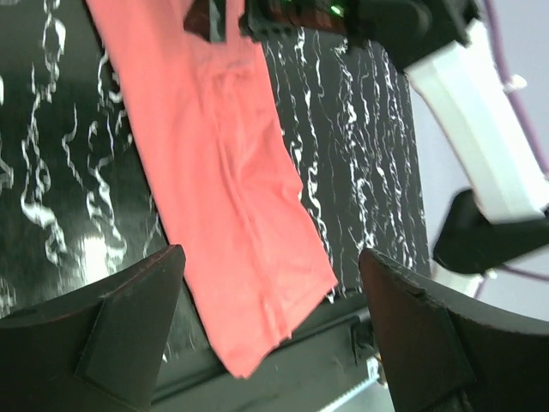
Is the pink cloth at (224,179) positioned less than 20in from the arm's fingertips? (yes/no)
yes
